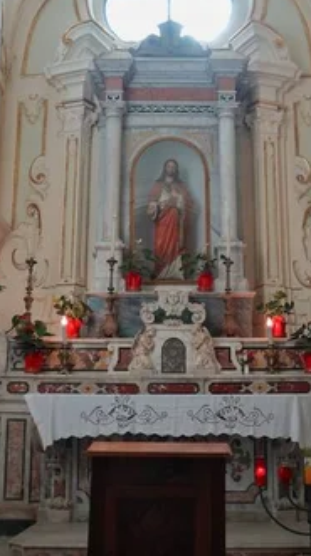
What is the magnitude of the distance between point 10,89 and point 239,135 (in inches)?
136

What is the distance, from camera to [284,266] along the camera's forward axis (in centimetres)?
1025

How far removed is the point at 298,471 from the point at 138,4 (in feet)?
25.6

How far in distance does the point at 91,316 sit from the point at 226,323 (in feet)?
5.76

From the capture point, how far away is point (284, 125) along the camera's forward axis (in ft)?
35.7

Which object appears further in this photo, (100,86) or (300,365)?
(100,86)

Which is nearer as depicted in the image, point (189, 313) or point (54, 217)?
point (189, 313)

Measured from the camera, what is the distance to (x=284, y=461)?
7.53m

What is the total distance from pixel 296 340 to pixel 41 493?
3.25 m

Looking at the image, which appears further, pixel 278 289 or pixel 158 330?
pixel 278 289

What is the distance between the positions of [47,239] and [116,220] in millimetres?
1055

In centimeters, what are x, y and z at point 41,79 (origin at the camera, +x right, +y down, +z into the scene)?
(-171, -297, 1106)

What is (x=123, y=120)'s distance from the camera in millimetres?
10736

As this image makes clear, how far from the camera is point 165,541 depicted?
3314 mm

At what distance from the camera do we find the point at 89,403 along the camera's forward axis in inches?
281

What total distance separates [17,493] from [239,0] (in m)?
8.12

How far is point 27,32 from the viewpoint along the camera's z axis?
1122 centimetres

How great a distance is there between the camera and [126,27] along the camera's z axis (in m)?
11.7

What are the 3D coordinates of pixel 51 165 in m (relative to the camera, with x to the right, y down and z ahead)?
(-1.52, -1.64, 10.77)

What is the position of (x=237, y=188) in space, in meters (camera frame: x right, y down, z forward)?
(1.19, -1.28, 10.58)

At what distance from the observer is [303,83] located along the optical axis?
11.0 m
